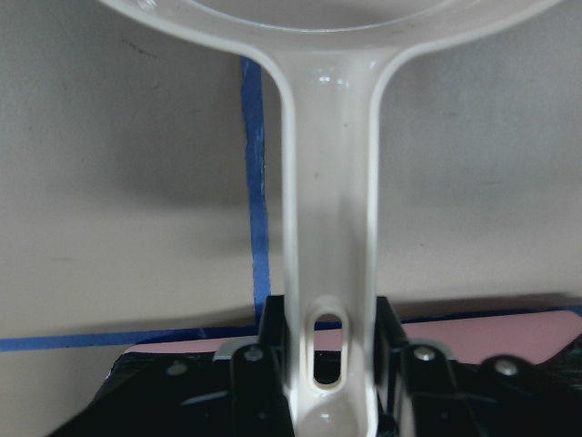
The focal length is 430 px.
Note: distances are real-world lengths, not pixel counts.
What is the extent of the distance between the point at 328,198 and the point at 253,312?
152 mm

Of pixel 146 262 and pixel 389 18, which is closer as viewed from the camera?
pixel 389 18

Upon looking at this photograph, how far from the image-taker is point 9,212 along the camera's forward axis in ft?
0.768

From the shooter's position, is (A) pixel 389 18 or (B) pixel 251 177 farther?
(B) pixel 251 177

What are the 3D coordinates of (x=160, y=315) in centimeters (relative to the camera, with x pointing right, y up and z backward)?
(-8.6, -6.2, -26.6)

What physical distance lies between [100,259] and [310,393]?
162 millimetres

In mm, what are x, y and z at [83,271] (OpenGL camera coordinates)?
(-127, -32, -251)

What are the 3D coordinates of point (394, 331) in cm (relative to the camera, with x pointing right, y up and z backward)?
(2.8, -3.4, -12.6)

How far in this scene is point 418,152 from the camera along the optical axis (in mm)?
237

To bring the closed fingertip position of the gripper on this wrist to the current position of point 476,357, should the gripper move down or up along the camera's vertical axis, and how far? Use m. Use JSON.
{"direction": "down", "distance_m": 0.042}

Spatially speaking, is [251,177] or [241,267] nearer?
[251,177]

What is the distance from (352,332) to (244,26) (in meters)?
0.121

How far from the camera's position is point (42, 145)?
22.1 cm

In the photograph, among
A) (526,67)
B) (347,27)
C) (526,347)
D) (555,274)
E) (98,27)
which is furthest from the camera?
(555,274)

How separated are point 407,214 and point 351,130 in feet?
0.419

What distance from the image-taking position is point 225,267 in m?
0.256

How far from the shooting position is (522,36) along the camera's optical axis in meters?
0.218

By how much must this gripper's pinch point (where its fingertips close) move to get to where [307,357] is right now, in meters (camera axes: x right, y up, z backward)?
(-0.008, -0.009, 0.016)

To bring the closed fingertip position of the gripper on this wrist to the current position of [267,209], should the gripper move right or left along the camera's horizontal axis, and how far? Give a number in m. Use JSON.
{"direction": "left", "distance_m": 0.029}

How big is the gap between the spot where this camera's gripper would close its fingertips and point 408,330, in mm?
132

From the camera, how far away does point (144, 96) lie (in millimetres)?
216

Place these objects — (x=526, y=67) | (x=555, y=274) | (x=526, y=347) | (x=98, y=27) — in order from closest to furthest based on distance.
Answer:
(x=98, y=27), (x=526, y=67), (x=526, y=347), (x=555, y=274)

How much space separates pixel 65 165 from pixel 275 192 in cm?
11.2

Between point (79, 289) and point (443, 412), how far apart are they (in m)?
0.237

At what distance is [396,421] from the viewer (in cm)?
11.4

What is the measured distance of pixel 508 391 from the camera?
0.098 meters

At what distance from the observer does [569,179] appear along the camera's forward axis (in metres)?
0.250
